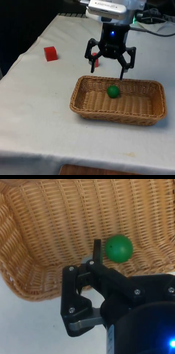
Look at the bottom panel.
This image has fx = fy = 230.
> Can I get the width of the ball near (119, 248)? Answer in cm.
Around 4.4 cm, I'd say.
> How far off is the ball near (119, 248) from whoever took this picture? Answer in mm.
Approximately 343 mm.
